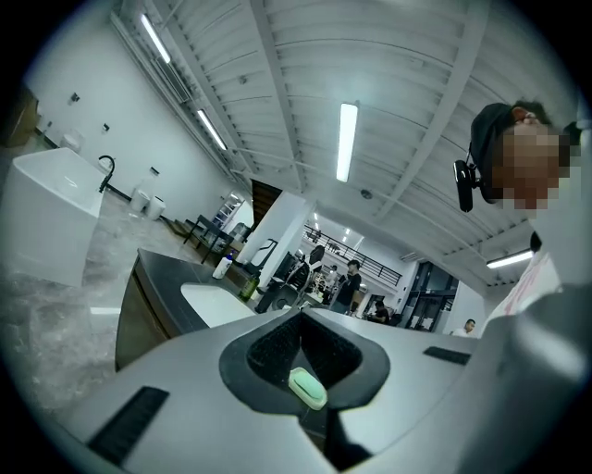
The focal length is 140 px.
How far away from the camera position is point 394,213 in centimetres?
234.0

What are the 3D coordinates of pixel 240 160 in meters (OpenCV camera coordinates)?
(-1.649, -2.239, 3.489)

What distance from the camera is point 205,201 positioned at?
162.24 inches

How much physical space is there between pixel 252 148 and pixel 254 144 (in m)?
0.240

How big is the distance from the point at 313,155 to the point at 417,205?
1.958 metres

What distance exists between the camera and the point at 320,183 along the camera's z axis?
113.96 inches

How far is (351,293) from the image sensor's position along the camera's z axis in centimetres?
231.7

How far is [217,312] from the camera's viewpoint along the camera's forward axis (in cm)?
39.8

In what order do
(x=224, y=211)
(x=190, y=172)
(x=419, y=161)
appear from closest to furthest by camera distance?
(x=419, y=161)
(x=190, y=172)
(x=224, y=211)

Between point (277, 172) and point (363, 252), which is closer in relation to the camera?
point (277, 172)

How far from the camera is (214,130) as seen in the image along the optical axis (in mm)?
2302

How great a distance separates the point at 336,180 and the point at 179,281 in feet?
8.992

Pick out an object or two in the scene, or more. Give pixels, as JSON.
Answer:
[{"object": "soap", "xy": [307, 388]}]

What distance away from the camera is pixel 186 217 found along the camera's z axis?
3.757 m

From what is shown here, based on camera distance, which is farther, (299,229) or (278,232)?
(278,232)

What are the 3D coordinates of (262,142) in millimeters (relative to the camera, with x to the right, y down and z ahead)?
(-767, -2078, 2579)

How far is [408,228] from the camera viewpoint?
2.396 metres

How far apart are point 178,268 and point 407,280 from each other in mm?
6636
